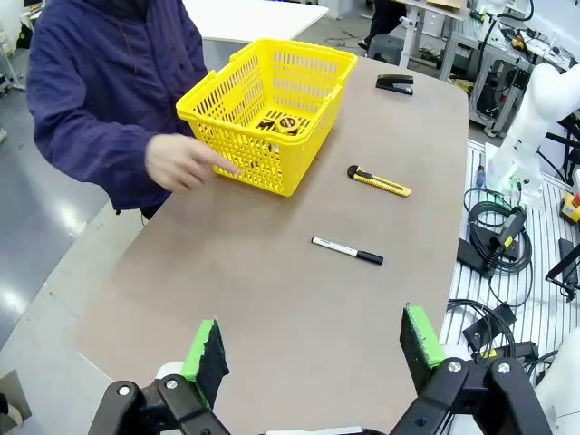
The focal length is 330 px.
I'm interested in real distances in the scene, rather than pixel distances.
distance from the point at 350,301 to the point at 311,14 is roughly 1.41 m
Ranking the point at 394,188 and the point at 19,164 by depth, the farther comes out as the point at 19,164.
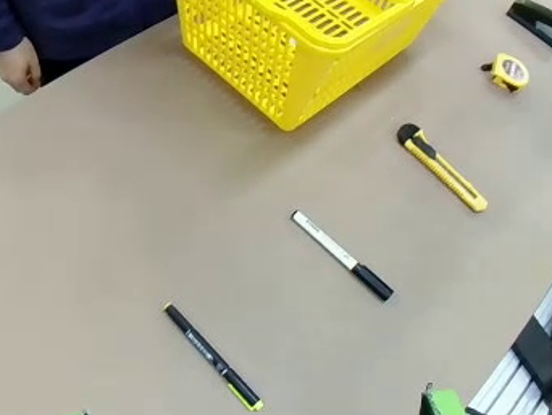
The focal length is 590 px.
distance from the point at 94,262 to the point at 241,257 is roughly 0.15 m
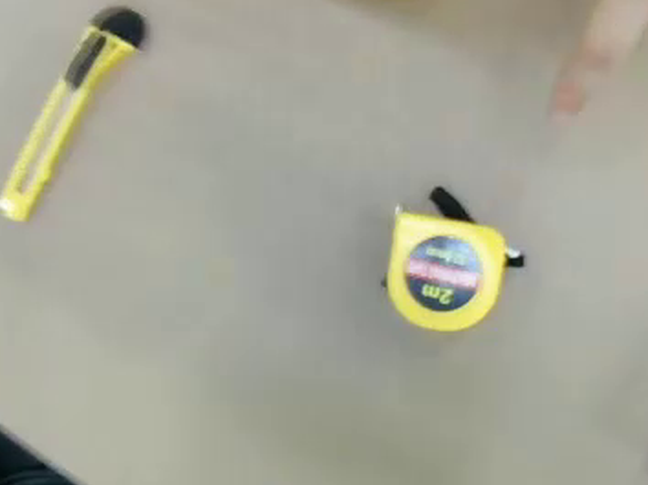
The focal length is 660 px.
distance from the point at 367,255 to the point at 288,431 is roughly 0.11 m
